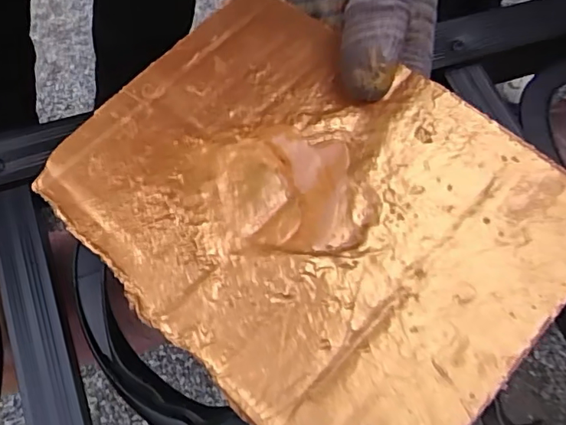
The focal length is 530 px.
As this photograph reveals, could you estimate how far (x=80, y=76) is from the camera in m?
0.98

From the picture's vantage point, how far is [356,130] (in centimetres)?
21.1

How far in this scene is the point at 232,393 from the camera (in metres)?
0.17

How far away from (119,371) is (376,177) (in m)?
0.15

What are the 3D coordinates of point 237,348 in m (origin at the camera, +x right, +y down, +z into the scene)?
(-0.016, 0.046, 0.179)

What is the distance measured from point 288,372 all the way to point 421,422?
0.04 meters

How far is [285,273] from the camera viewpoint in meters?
0.19

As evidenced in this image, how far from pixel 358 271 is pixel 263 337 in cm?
4.0

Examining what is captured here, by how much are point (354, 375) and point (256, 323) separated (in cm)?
3.5

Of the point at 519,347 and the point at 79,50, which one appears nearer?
the point at 519,347

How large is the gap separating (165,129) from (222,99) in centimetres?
2.7

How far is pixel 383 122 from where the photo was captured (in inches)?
8.35

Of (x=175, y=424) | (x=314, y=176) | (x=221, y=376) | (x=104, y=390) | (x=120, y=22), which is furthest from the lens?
(x=104, y=390)

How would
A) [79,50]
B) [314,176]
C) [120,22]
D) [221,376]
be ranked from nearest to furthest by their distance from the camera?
[221,376]
[314,176]
[120,22]
[79,50]

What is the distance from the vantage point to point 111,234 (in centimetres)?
18.4

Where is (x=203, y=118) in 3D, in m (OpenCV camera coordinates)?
(-0.033, -0.038, 0.210)

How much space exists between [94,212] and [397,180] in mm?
113

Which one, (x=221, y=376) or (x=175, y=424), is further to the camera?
(x=175, y=424)

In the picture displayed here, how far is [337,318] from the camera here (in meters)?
0.18

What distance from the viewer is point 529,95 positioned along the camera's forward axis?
0.36 metres

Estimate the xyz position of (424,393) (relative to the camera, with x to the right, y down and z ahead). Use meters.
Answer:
(0.044, 0.058, 0.181)

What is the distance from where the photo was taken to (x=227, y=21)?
0.23 m

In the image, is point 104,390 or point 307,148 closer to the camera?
point 307,148
